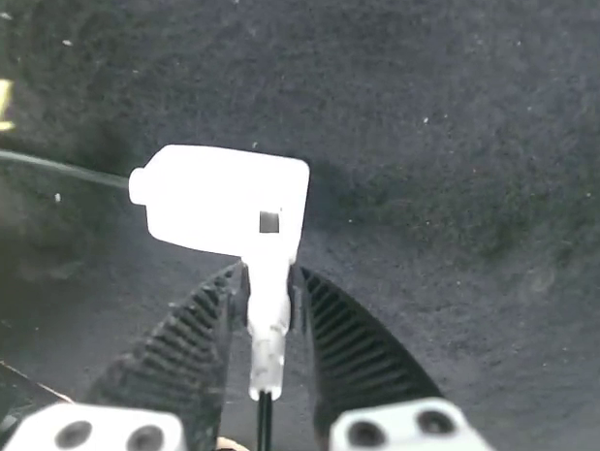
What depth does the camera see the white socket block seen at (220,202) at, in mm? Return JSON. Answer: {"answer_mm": 137}
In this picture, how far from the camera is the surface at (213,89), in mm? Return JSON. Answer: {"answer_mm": 129}
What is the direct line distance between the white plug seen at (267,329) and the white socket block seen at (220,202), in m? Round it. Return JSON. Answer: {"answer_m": 0.04}
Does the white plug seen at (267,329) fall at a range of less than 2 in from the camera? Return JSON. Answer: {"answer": false}
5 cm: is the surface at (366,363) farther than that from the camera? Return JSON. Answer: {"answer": true}
